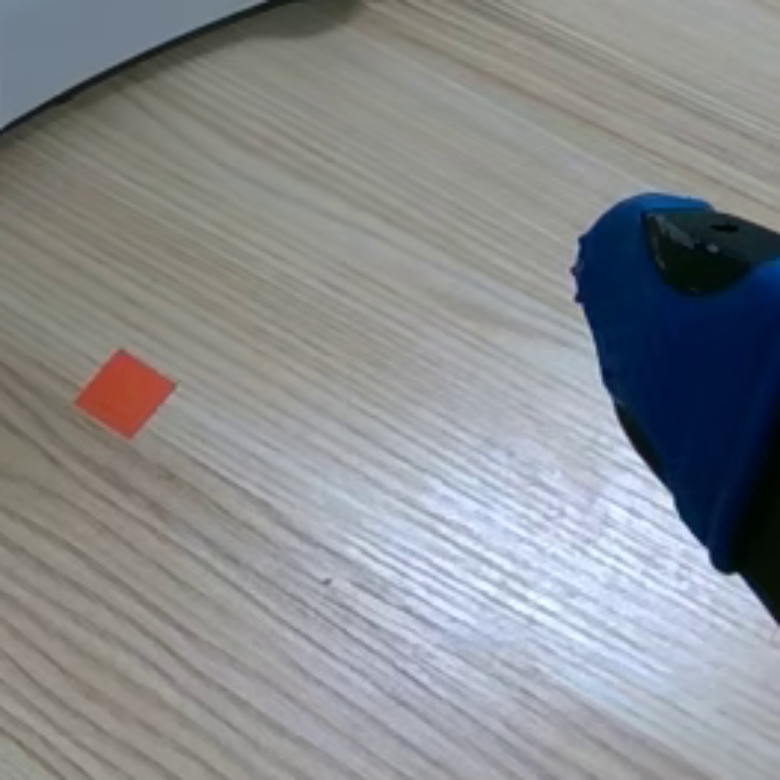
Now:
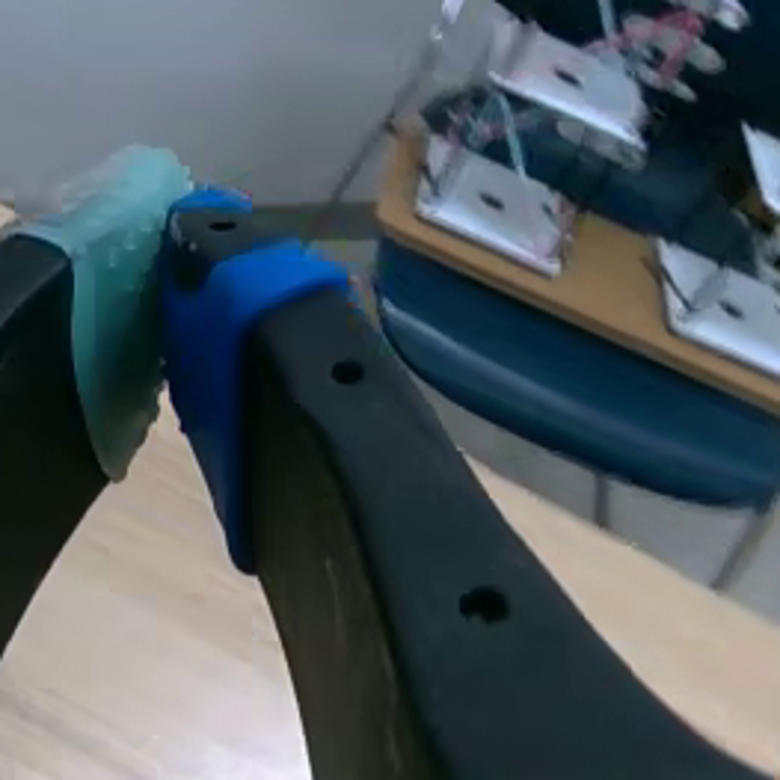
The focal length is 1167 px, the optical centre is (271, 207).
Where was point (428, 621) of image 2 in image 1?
on the gripper
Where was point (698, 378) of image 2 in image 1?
out of view
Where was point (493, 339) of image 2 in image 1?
out of view
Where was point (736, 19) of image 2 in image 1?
out of view
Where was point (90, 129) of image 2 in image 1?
out of view
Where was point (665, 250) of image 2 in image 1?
out of view
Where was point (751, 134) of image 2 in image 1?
out of view
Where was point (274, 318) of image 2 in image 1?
on the gripper
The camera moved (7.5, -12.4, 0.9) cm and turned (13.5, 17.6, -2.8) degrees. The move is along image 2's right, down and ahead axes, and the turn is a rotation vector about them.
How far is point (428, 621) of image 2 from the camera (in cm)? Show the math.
Match in image 1: it moves with the camera, so can't triangulate
Depth: about 6.6 cm
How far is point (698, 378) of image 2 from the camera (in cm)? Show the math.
Match in image 1: out of view, so can't triangulate
Depth: about 117.7 cm
